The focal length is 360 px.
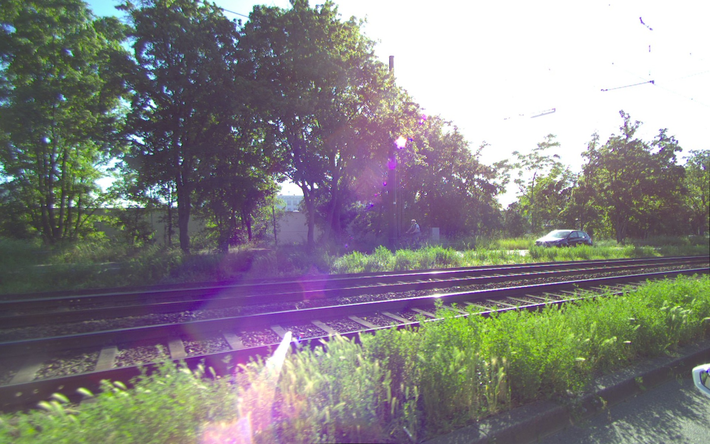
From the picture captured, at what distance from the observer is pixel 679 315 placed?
4.40 m

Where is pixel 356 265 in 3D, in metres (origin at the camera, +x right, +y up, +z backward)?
(-0.05, -1.18, -10.98)

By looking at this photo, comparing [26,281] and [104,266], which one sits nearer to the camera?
[26,281]

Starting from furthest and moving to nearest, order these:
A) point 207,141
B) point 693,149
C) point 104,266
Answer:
point 693,149 > point 207,141 > point 104,266

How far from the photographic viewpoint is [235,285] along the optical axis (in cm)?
830

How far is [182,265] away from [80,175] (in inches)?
784

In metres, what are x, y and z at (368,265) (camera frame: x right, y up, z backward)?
(0.32, -1.22, -11.17)

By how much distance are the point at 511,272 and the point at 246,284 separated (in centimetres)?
754

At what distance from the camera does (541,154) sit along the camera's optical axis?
45531 millimetres

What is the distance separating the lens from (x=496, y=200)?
36.1m

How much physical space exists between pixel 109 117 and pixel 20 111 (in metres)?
4.32

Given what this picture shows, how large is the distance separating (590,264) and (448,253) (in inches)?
194

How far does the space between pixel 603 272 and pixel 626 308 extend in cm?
890

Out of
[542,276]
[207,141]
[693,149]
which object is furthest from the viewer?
[693,149]

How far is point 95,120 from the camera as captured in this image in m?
15.7

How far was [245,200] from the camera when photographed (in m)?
16.3

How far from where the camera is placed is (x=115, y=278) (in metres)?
7.90

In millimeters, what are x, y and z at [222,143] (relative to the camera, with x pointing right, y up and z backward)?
(-6508, 3775, -17562)

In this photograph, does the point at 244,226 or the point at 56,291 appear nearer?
the point at 56,291

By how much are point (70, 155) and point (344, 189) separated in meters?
15.4

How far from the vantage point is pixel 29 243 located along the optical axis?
13.0 meters

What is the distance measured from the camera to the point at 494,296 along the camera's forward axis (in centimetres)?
784

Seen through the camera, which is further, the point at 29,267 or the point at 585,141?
the point at 585,141
